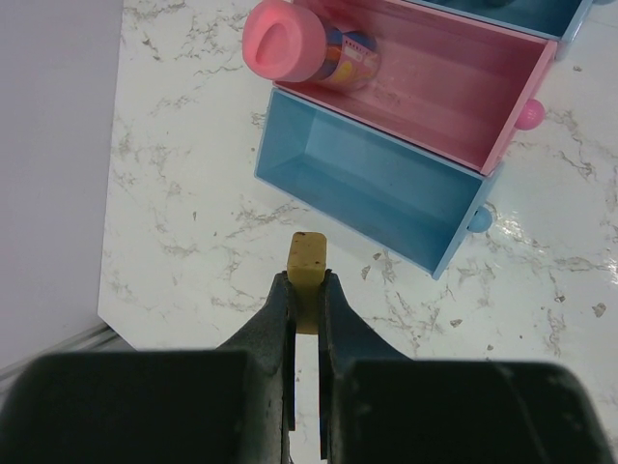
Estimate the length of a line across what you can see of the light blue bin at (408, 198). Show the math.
True size ≈ 18.0 cm
Edge pixels: (260, 151), (485, 228)
Size in pixels = √((485 − 260)² + (228 − 151)²) = 238 px
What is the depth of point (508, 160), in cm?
28.0
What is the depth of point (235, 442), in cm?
3.4
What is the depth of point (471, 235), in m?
0.306
